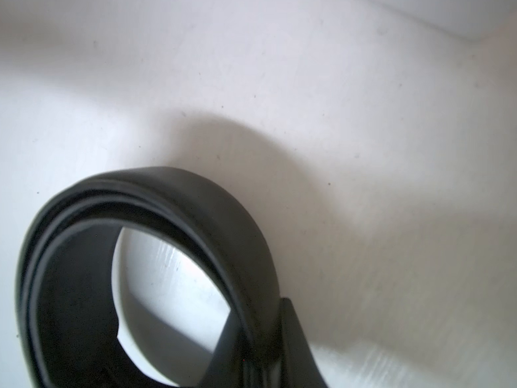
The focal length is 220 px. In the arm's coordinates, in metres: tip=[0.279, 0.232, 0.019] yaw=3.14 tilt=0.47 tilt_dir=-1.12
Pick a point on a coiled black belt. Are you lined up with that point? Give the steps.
Coiled black belt: at (54, 326)
Spot straight below the gripper: (265, 295)
Error right in the picture ≈ -0.103 m
Error up in the picture ≈ -0.015 m
Picture right, in the arm's axes = (cos(yaw), sin(yaw)) = (cos(3.14), sin(3.14)) = (-1.000, 0.002)
Picture up, in the arm's axes = (-sin(yaw), cos(yaw)) = (-0.002, -1.000)
Move = error right × picture right + error up × picture up = -0.103 × (-1.000, 0.002) + (-0.015) × (-0.002, -1.000) = (0.103, 0.015) m
Target = tip + move = (0.279, 0.232) + (0.103, 0.015) = (0.382, 0.247) m
Length of the move = √(0.103² + 0.015²) = 0.104 m
Lined up (within 0.02 m)? 0.104 ≥ 0.02, so no
